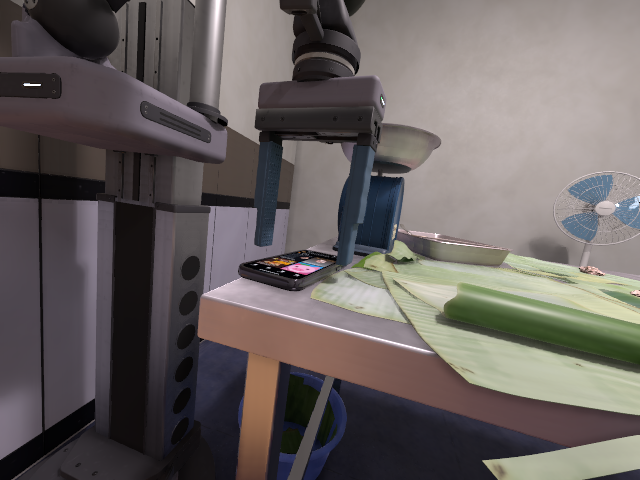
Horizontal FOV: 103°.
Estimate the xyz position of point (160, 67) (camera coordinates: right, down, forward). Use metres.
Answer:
(-0.314, -0.340, 0.499)

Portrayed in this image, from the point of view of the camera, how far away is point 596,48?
1701 mm

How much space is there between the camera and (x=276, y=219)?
2100 millimetres

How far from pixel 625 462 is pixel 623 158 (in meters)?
2.60

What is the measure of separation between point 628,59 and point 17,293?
3226 millimetres

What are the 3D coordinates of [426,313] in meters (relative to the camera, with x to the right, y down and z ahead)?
(0.087, 0.060, 0.208)

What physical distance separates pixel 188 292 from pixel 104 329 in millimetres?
224

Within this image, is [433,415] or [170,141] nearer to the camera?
[170,141]

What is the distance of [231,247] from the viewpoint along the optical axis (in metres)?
1.50

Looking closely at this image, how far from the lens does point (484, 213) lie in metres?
1.96

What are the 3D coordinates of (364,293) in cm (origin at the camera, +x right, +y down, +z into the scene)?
(4.2, 5.1, 24.2)

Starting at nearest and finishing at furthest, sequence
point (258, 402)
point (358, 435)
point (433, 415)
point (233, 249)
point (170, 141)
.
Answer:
point (258, 402) → point (170, 141) → point (358, 435) → point (433, 415) → point (233, 249)

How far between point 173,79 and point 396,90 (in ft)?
6.54

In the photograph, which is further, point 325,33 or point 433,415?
point 433,415

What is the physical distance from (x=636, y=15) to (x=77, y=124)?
9.805ft

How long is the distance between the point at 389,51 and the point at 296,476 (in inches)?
100.55

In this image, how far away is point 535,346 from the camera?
175 mm

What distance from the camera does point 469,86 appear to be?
1.91m

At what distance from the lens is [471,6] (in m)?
1.86

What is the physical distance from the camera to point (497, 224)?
1.95 m

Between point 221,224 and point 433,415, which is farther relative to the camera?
point 221,224

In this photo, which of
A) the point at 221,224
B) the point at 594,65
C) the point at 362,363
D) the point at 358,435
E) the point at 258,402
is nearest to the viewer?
the point at 362,363

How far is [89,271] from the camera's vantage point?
0.75 m
